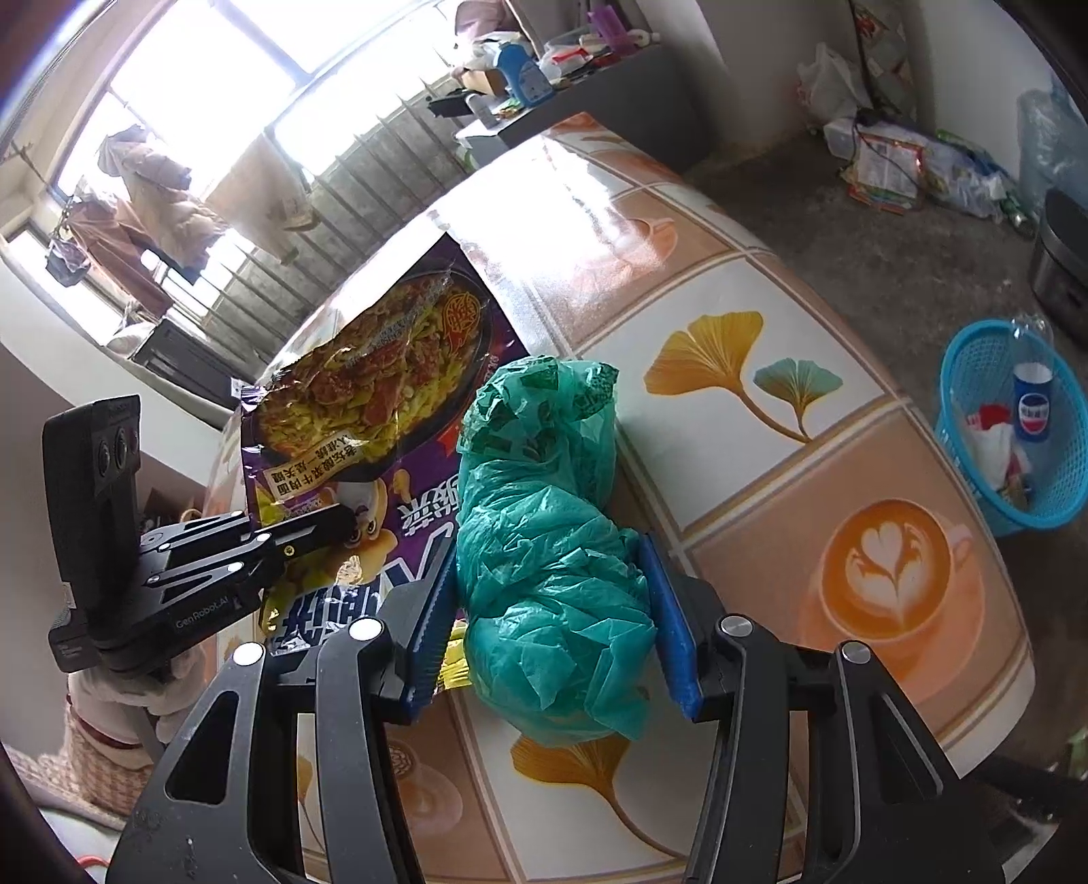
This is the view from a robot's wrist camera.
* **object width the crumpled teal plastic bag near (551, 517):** 0.047 m
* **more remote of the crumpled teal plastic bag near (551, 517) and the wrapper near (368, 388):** the wrapper
